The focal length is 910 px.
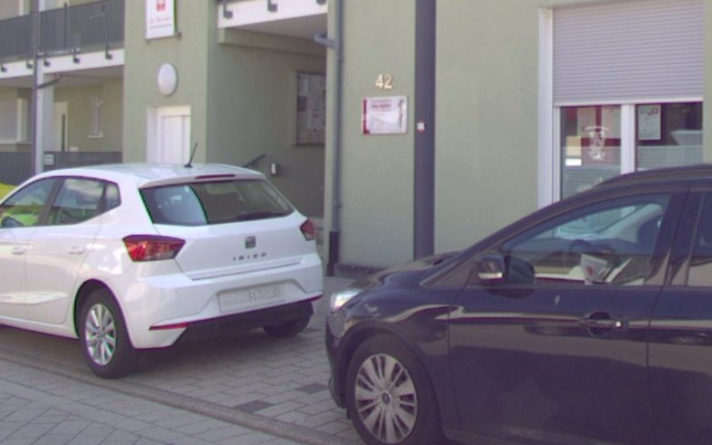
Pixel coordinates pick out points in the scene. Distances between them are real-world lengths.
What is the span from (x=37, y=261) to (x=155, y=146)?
7.20 m

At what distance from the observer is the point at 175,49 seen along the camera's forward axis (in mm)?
13636

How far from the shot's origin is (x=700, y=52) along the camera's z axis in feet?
25.8

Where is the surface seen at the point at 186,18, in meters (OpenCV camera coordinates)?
(-2.39, -2.86, 13.34)

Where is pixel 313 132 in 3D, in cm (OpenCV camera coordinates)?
(-62, -137, 1440)

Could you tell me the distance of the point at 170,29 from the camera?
44.5ft

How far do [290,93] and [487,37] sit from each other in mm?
5226

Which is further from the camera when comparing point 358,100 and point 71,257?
point 358,100

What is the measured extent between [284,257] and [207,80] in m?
6.73

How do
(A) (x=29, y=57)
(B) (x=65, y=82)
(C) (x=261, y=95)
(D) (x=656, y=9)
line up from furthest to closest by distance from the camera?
1. (B) (x=65, y=82)
2. (A) (x=29, y=57)
3. (C) (x=261, y=95)
4. (D) (x=656, y=9)

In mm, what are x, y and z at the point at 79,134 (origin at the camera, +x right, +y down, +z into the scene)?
(-7066, -2259, 24739)

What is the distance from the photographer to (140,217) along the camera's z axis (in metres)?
6.56

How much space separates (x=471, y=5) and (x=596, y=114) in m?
1.76

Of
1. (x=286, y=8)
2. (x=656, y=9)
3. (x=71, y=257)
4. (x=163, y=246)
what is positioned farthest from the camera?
(x=286, y=8)

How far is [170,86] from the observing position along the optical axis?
13.6m

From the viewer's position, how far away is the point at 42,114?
21.1m

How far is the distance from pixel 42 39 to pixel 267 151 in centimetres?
938

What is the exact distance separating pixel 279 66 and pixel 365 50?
3.40m

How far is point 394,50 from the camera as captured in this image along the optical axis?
1039cm

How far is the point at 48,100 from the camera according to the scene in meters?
21.1

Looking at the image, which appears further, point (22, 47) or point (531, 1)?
point (22, 47)

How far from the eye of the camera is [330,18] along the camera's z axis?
11.1 meters

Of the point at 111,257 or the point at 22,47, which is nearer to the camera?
the point at 111,257
